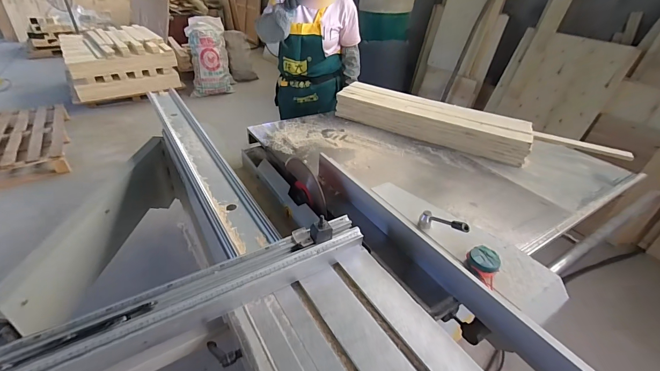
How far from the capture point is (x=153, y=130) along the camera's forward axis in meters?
2.59

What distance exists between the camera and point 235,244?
898 millimetres

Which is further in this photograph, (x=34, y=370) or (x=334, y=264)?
(x=334, y=264)

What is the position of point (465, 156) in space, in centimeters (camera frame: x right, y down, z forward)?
(52.4, -11.1, 124.4)

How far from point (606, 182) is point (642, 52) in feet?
3.37

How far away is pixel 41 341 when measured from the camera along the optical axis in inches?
20.14

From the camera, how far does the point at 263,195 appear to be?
3.984ft

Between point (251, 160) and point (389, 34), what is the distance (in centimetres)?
188.4

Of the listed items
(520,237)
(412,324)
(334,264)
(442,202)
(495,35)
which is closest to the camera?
(412,324)

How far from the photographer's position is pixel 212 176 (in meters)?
1.19

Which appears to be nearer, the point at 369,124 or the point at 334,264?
the point at 334,264

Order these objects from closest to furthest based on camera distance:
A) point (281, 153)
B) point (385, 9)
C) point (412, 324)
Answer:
point (412, 324)
point (281, 153)
point (385, 9)

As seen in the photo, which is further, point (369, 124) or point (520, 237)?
point (369, 124)

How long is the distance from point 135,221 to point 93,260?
0.924 feet

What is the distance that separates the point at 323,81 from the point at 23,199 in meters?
1.95

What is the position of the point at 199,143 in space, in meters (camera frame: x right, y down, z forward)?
(-0.551, -0.176, 1.362)

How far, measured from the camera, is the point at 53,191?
80.72 inches

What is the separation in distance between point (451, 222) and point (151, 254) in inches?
57.53

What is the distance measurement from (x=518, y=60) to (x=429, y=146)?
51.86 inches

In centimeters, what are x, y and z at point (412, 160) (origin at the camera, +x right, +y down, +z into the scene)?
(30.9, -9.4, 120.6)

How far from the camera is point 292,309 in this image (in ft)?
2.19

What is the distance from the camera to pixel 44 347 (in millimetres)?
504

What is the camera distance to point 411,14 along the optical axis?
251.0 cm
